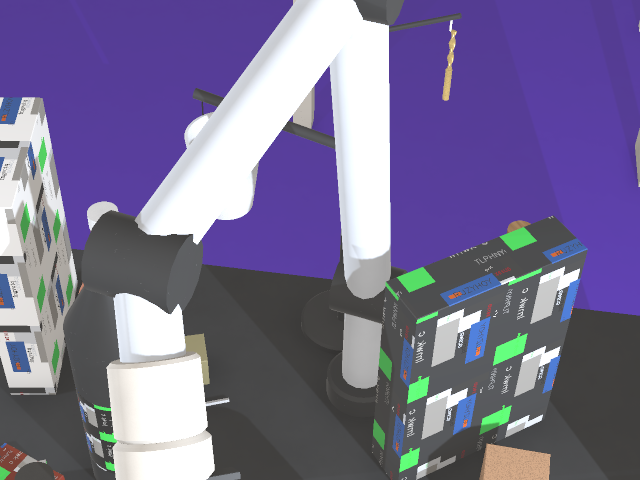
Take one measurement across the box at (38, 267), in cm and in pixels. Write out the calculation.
Physical size ≈ 34.2 cm
Edge pixels: (38, 394), (39, 98)
Apparent size = √((39 - 38)² + (394 - 98)²) = 296 px
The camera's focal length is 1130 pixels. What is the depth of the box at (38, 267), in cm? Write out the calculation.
Depth = focal length × physical size / apparent size = 1130 × 34.2 / 296 = 130.6 cm
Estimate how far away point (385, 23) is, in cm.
83.1
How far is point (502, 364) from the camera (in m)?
1.170
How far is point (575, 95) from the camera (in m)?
3.259
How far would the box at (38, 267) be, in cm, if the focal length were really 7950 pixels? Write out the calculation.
Depth = focal length × physical size / apparent size = 7950 × 34.2 / 296 = 918.5 cm
